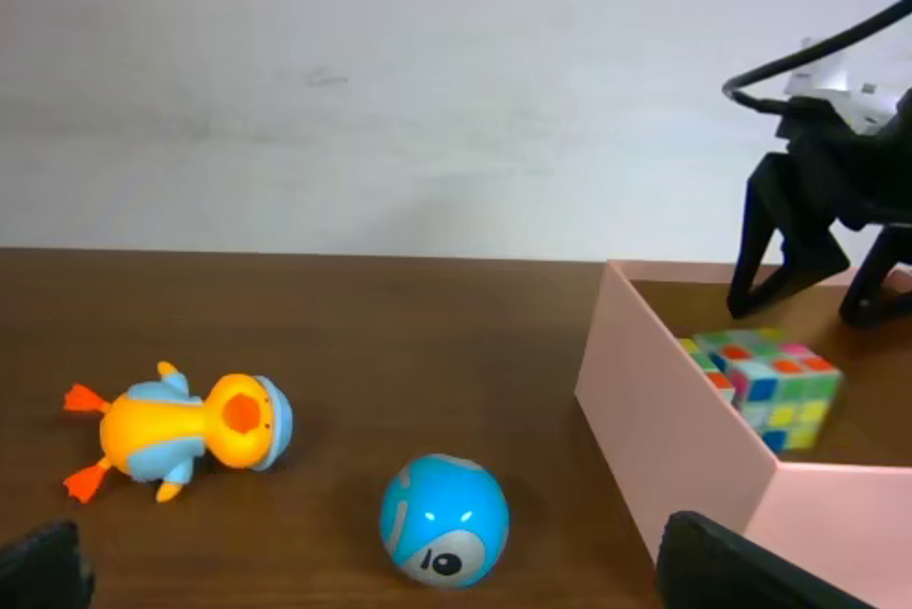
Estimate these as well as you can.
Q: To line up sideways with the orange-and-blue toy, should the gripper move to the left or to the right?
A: left
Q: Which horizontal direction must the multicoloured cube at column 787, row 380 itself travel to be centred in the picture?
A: left
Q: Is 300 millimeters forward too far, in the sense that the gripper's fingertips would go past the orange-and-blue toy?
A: Yes
